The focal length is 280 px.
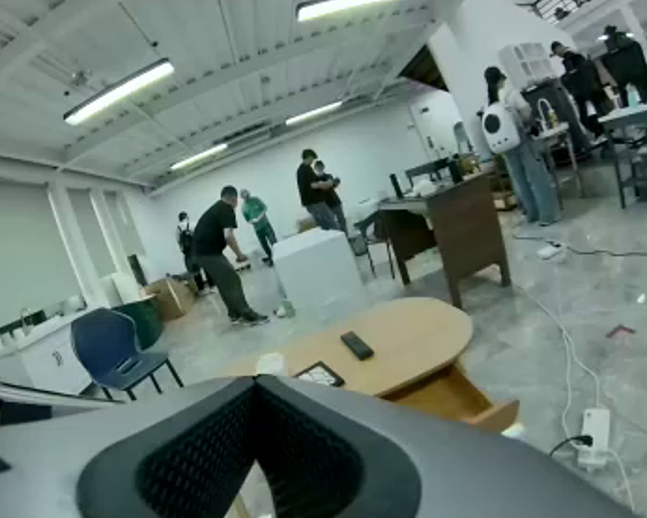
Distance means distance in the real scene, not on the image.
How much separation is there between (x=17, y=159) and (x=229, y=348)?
327.0 cm

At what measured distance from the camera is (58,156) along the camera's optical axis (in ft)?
8.05

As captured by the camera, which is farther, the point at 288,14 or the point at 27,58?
the point at 288,14

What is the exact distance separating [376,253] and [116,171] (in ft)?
14.79

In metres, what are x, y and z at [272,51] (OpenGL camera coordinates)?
(-0.519, 2.552, -2.893)

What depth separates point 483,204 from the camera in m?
1.65

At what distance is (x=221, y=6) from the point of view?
5.959 ft

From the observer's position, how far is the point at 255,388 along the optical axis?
10.1cm

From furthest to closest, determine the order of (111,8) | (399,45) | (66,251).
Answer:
(399,45)
(66,251)
(111,8)

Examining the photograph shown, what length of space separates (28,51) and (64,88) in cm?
89.8

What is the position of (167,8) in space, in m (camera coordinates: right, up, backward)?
(-1.153, 2.056, -1.526)

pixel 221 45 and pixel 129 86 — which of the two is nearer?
pixel 129 86

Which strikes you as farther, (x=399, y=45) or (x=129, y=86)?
(x=399, y=45)

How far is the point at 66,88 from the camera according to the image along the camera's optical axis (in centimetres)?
164.4

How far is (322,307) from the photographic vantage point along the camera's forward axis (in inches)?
105.21

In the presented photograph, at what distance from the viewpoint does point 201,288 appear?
5.28 m

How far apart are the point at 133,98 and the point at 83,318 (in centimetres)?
267.9

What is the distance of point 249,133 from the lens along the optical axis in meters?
4.54

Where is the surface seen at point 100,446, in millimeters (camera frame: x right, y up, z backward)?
(-53, -50, -50)

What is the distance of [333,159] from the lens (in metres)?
4.99

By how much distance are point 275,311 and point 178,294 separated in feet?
7.01

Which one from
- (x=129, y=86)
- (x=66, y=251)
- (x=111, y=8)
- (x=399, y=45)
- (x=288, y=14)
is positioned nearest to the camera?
(x=111, y=8)

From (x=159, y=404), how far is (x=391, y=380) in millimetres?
755
